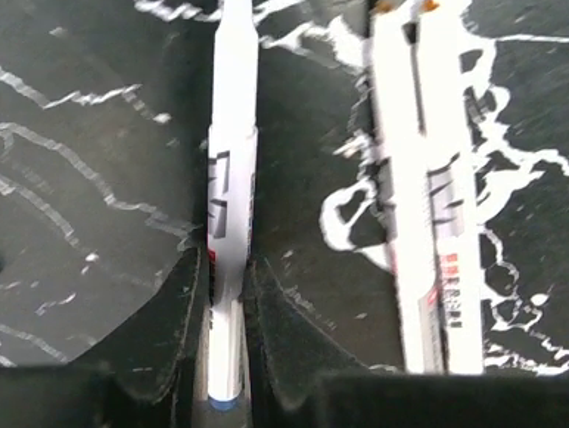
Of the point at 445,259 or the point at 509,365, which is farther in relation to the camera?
the point at 509,365

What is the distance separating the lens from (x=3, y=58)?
115 millimetres

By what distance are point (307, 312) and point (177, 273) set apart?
0.058 meters

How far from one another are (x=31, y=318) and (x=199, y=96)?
0.089 metres

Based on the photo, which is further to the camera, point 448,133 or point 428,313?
point 428,313

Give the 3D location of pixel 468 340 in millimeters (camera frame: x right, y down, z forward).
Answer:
(51, 35, 168)

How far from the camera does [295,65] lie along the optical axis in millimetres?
122

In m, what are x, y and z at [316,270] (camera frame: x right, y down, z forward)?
(0.008, 0.015, 0.160)

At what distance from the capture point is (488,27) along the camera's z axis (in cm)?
12.0

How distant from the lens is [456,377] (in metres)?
0.035

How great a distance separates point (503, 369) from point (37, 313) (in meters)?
0.146

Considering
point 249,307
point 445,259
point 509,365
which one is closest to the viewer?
point 249,307

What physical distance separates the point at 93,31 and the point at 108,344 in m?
0.064

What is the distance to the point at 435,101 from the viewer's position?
0.408 feet

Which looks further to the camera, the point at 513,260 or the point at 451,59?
the point at 513,260

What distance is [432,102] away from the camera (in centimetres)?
12.4

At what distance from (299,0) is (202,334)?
2.62 inches

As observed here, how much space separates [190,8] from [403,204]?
6.5 cm

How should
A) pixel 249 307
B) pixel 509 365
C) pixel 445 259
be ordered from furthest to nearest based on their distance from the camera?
pixel 509 365 > pixel 445 259 > pixel 249 307

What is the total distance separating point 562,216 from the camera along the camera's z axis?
154mm

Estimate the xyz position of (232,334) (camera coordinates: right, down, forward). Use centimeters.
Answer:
(-1.2, 2.8, 13.7)

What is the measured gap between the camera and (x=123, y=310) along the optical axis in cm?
16.5

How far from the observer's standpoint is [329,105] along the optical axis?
0.128 m
